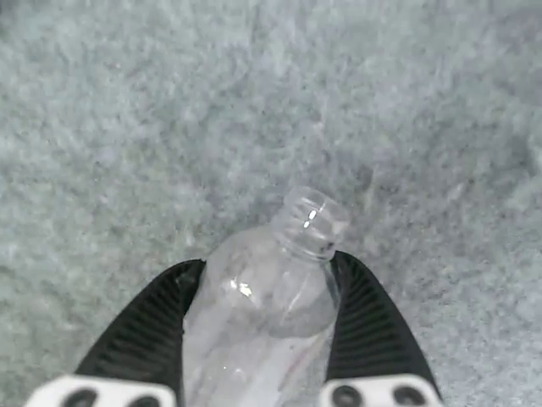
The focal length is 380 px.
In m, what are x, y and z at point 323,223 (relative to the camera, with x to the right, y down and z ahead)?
(0.015, 0.006, 0.129)

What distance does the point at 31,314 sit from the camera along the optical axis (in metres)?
0.145

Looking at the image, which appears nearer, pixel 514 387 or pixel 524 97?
pixel 524 97

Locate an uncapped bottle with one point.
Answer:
(279, 297)

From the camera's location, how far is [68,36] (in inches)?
4.46

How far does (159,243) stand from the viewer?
137mm

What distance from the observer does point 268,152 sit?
0.127m

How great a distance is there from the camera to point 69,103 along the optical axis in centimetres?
12.0

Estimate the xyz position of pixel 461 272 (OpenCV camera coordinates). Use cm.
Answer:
(7.1, 2.6, 14.8)

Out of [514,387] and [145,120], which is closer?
[145,120]

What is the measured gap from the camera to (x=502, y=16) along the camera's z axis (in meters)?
0.117

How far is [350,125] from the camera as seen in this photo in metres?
0.125

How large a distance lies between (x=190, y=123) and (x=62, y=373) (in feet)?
0.384

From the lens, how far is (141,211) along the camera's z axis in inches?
5.22

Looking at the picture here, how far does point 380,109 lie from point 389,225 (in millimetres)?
42

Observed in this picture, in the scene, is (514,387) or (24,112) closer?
(24,112)

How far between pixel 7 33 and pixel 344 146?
0.355ft
